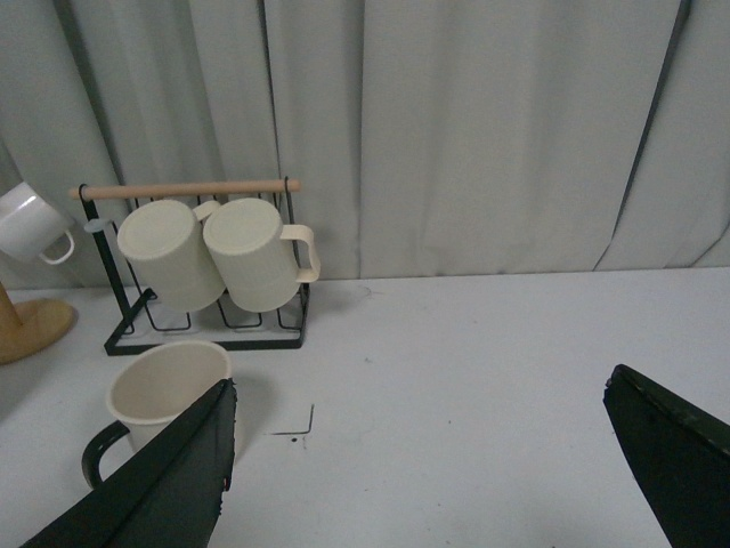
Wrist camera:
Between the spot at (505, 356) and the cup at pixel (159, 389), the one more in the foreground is the cup at pixel (159, 389).
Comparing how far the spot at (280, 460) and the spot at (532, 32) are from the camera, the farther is the spot at (532, 32).
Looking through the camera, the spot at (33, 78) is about 46.9 centimetres away.
